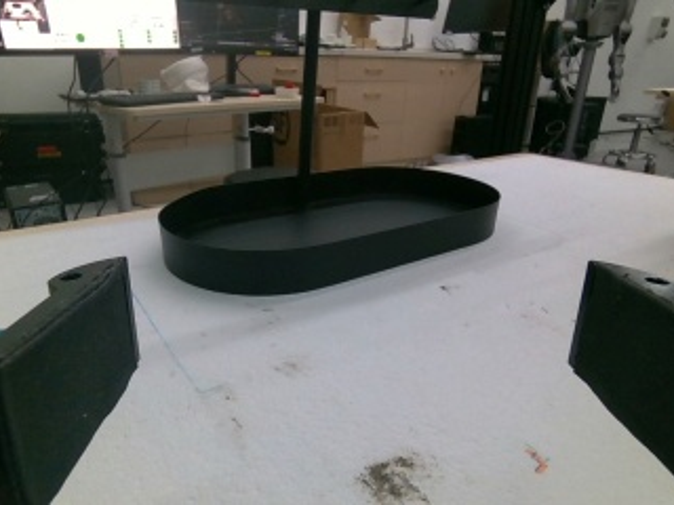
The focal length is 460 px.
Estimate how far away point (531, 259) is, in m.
0.334
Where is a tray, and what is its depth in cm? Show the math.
Position in the image: (283, 236)
Endpoints: (162, 251), (497, 209)
Size in pixels = √((497 − 162)² + (251 − 209)²) = 338 px
Real size ≈ 25.3 cm
Depth = focal length × real size / size in pixels = 460 × 25.3 / 338 = 34.4 cm
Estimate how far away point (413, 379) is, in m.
0.204
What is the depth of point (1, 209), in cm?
176.1
